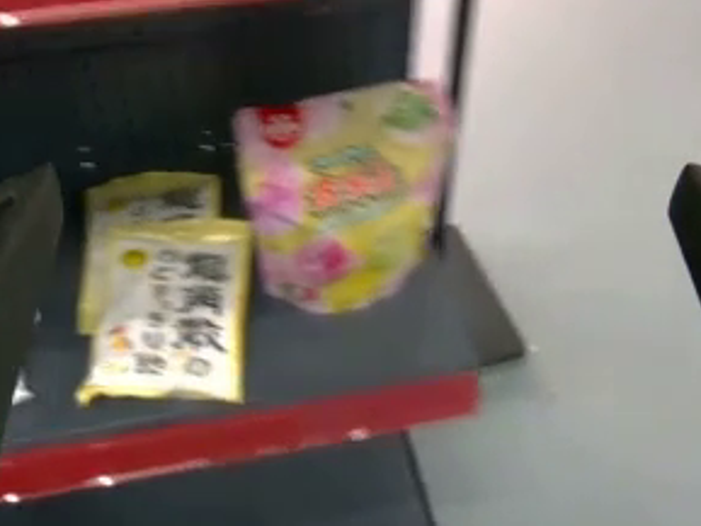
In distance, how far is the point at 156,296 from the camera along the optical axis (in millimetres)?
708

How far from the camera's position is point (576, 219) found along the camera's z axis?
1.674 meters

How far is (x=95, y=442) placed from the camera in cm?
64.4

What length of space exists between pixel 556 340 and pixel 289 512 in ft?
2.005

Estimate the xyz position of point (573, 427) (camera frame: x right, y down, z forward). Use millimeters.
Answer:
(356, 262, 1324)

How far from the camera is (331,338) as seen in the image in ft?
2.355

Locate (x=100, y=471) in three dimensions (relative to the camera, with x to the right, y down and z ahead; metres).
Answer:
(-0.204, 0.170, 0.657)

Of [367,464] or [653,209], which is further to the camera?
[653,209]

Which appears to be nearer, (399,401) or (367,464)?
(399,401)

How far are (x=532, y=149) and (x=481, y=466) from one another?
0.808 m

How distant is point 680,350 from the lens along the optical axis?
1.444 meters

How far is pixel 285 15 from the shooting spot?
762 mm

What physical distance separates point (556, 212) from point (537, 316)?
307 mm

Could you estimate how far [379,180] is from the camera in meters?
0.655

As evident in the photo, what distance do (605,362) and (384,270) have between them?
81.2 cm

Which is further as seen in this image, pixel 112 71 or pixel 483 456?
pixel 483 456

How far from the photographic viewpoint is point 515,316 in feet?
4.793

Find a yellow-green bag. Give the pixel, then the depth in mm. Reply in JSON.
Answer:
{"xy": [348, 192], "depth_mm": 653}
